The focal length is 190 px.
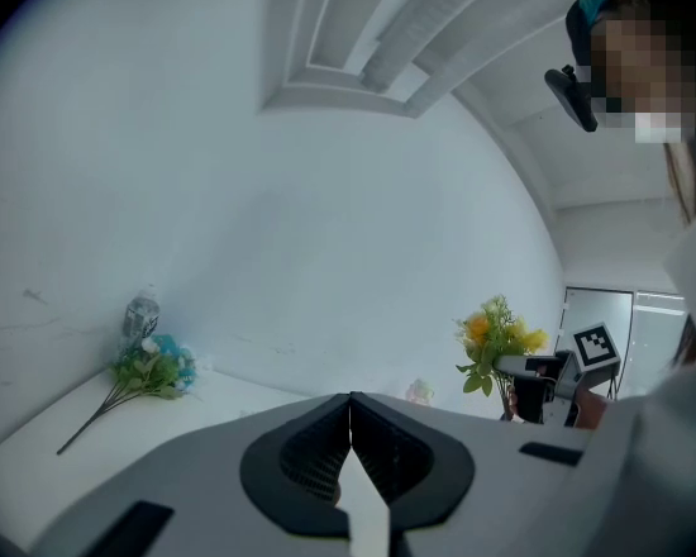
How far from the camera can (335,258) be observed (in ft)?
1.990

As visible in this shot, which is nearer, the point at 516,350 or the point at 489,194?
the point at 516,350

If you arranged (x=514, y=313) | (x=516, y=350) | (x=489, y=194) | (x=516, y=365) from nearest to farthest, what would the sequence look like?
1. (x=516, y=365)
2. (x=516, y=350)
3. (x=489, y=194)
4. (x=514, y=313)

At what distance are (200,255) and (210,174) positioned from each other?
23.5cm

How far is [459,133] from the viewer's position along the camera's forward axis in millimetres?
870

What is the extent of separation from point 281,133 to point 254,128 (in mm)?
89

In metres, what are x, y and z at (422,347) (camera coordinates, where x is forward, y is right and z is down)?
(0.738, 0.311, 0.285)

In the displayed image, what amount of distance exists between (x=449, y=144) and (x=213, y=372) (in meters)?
1.386

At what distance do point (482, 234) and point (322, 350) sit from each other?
3.227ft

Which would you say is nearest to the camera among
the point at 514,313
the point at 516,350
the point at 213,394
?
the point at 516,350

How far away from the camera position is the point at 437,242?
2.517 ft

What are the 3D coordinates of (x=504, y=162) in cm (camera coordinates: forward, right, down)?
(106.4, 112.6, -86.5)

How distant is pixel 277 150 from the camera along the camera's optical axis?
538 mm

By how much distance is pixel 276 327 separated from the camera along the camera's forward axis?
21.16 inches

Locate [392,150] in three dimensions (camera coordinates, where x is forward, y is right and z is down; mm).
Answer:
(694, 180, -521)

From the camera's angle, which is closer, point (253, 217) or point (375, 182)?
point (253, 217)

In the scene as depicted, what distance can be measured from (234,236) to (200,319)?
10.22 inches

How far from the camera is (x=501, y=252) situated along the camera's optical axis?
0.978m

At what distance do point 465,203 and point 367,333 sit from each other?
796 mm

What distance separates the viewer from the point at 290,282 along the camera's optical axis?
554 millimetres

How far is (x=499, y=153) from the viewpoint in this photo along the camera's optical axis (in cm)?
104.1

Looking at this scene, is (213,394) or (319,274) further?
(319,274)

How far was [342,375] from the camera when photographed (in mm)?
611
